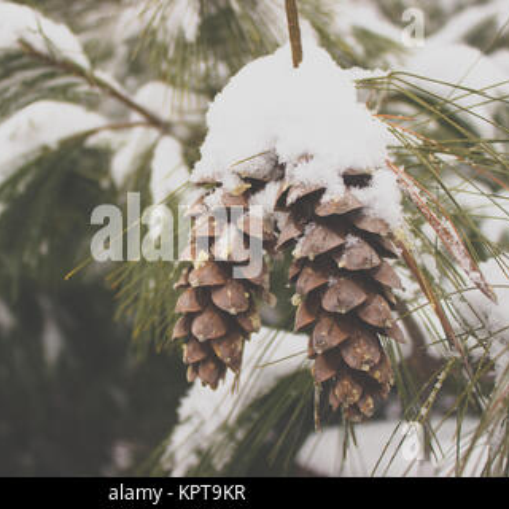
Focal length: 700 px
Input: How far off is the snow-covered pine cone at (341, 291) from whoever took this picture in cm?
Output: 33.6 centimeters
Input: Depth of the snow cap on pine cone at (298, 129) from the viewer in cm?
Output: 35.0 centimeters
Input: How wide is the snow-covered pine cone at (341, 291) where the fingers would close on it in cm?
Output: 5.0 centimeters
Input: What's the straight distance from the snow-covered pine cone at (341, 291) over to the snow cap on pine cone at (298, 129) in cm?
Output: 8.4 centimeters
